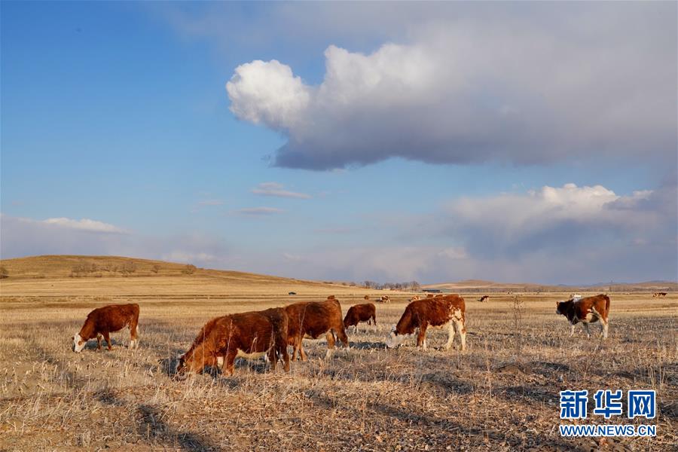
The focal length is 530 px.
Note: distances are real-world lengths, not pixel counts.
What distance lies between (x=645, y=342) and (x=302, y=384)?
44.5 ft

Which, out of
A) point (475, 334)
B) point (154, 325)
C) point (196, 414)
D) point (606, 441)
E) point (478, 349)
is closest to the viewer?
point (606, 441)

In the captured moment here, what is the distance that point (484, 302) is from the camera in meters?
64.2

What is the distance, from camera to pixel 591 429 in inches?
317

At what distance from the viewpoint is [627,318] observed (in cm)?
3381

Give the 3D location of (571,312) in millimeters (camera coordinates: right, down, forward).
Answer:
(10509, 3900, 24078)

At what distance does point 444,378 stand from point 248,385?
4.38 meters

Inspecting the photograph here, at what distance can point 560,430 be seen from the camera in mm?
7961

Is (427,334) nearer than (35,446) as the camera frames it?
No

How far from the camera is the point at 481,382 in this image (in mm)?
11438

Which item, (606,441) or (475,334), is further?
(475,334)

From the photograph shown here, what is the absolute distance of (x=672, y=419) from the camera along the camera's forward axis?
8484mm

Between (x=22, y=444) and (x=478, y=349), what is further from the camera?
(x=478, y=349)

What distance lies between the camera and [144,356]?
705 inches

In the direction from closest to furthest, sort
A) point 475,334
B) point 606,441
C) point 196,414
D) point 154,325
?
point 606,441 < point 196,414 < point 475,334 < point 154,325

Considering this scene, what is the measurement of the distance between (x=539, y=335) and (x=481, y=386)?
13.0 m

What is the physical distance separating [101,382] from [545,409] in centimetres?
1061

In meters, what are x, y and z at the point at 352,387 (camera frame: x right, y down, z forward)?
(0.27, 3.35, 11.03)

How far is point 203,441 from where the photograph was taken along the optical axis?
8.27m

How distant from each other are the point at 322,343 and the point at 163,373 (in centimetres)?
923

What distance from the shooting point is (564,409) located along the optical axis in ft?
29.4

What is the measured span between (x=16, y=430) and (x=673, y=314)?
40478 millimetres

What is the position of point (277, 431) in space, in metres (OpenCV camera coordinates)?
(-0.99, 3.30, 8.57)
